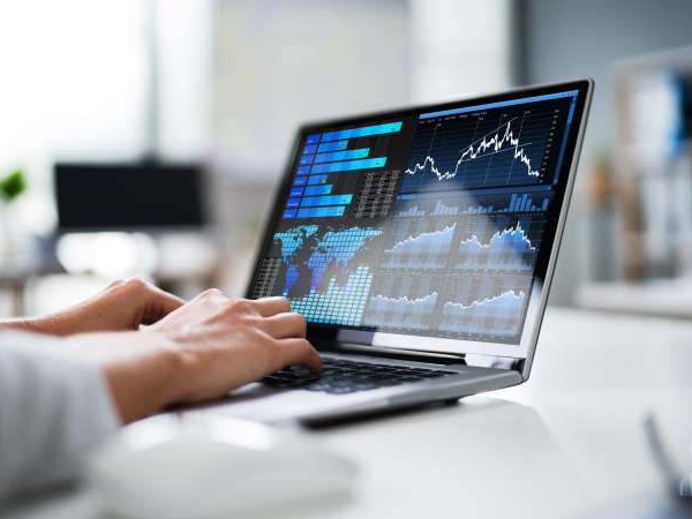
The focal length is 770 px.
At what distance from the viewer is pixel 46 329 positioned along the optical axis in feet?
2.58

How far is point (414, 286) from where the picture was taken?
2.60 ft

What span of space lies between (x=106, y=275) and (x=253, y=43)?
218cm

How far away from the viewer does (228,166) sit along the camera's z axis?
16.6 ft

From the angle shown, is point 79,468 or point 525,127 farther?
point 525,127

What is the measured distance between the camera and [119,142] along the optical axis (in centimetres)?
469

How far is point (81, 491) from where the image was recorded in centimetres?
41

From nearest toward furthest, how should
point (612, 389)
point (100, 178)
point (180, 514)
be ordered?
point (180, 514)
point (612, 389)
point (100, 178)

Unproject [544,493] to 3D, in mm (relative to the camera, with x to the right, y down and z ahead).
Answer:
(110, 129, 427)

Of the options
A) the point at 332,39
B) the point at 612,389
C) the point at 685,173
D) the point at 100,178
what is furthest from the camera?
the point at 332,39

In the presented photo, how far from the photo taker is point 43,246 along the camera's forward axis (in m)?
3.69

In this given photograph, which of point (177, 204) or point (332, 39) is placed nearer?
point (177, 204)

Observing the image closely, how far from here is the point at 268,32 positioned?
5172 millimetres

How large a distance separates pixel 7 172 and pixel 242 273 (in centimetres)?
136

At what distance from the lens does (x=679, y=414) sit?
631 mm

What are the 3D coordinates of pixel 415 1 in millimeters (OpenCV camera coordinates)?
(538, -1992, 5936)

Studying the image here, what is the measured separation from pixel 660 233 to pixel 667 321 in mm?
3660

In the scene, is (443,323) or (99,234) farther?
(99,234)

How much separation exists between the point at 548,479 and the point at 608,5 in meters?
5.96

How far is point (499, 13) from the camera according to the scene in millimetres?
6424

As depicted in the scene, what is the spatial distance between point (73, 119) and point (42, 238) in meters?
1.03

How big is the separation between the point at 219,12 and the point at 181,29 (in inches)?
11.2

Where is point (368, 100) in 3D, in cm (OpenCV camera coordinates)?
(17, -119, 573)
